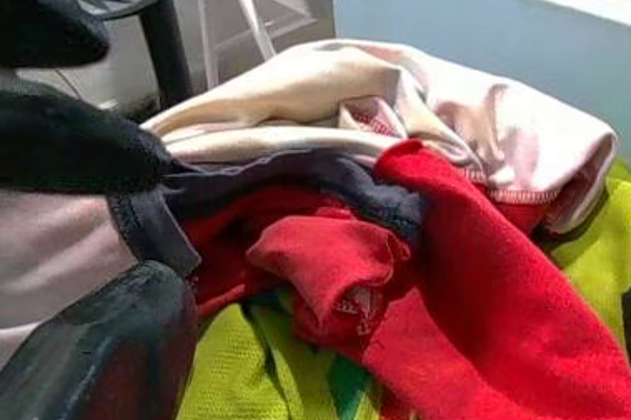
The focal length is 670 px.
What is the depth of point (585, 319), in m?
0.240
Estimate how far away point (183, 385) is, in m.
0.101
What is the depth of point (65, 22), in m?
0.213
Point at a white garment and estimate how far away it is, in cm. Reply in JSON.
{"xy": [352, 97], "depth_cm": 32.3}
